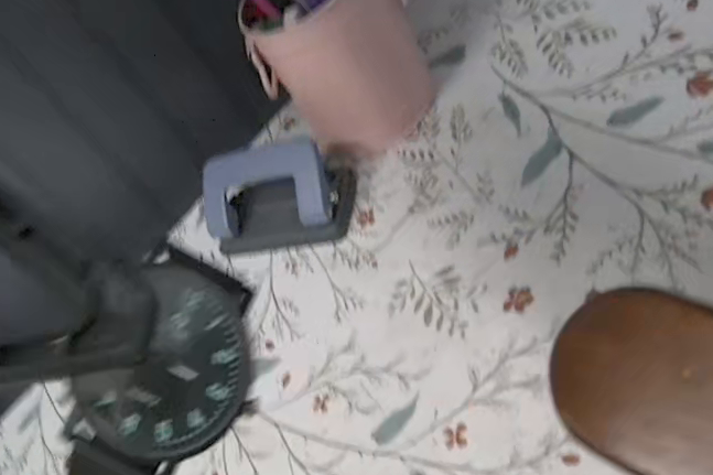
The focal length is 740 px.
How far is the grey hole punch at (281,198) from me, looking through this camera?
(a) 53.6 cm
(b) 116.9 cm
(a)
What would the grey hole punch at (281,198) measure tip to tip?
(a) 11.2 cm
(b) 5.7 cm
(a)
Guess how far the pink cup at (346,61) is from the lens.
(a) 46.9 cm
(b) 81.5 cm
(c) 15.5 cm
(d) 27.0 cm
(a)
